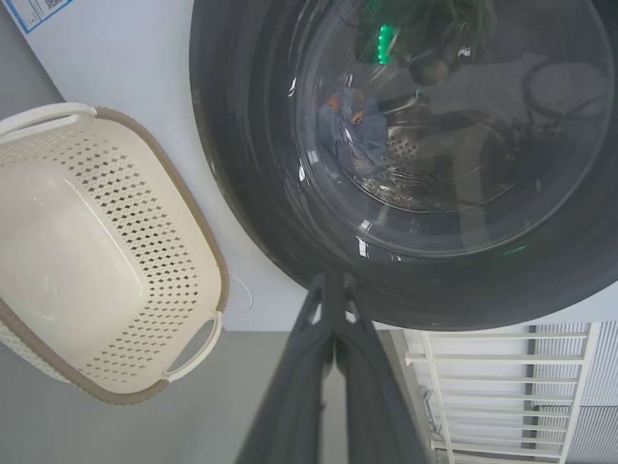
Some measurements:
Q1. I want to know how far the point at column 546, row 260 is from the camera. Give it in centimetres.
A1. 30.1 centimetres

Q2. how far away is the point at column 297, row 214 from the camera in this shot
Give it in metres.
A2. 0.372 metres

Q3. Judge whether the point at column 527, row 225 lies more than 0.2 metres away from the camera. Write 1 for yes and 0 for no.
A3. 1

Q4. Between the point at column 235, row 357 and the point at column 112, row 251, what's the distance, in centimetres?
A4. 32.0 centimetres

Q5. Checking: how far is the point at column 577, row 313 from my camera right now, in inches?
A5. 13.6 inches

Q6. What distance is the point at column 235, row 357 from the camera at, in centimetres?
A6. 66.0 centimetres

